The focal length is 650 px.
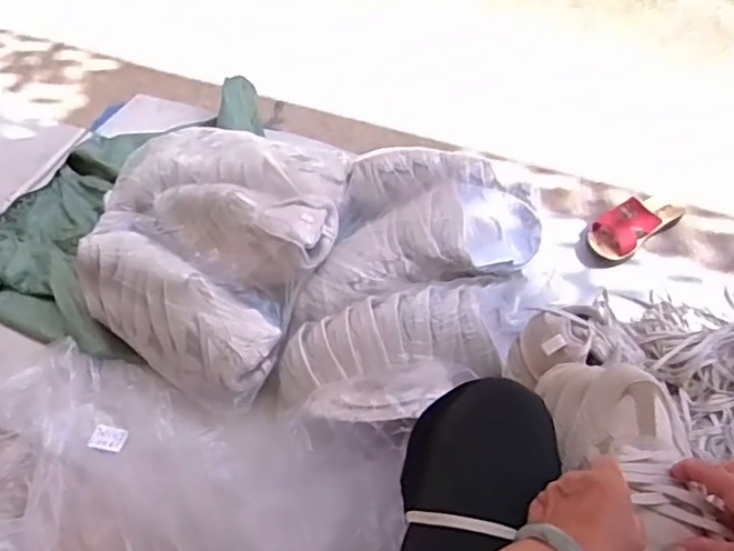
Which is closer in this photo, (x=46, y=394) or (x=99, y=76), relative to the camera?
(x=46, y=394)

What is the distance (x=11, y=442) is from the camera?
1001 millimetres

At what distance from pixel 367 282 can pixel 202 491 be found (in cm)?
39.0

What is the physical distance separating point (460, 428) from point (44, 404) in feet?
2.352

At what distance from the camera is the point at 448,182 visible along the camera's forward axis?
1.119 metres

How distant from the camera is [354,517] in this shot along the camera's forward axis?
827 mm

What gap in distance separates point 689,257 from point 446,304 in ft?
2.054

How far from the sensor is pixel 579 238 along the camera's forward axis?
4.166 feet

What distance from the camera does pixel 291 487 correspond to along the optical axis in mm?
813

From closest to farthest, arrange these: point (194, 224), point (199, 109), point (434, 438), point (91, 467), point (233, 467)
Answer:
point (434, 438) → point (233, 467) → point (91, 467) → point (194, 224) → point (199, 109)

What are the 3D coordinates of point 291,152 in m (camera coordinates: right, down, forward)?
(-0.135, -0.220, 1.157)

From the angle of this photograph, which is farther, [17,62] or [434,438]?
[17,62]

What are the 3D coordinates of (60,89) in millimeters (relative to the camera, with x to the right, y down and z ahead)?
(-719, -436, 1516)

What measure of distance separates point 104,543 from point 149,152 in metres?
0.615

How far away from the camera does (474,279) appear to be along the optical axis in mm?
1028

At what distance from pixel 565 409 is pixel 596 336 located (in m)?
0.244

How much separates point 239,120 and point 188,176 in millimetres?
238

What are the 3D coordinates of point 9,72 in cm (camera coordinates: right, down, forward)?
(-85.9, -48.7, 155.4)

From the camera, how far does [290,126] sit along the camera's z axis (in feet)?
4.771

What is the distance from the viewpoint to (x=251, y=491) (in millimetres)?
802

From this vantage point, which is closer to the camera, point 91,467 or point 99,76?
point 91,467

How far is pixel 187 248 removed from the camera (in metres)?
1.047

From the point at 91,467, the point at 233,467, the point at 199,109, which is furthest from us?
the point at 199,109
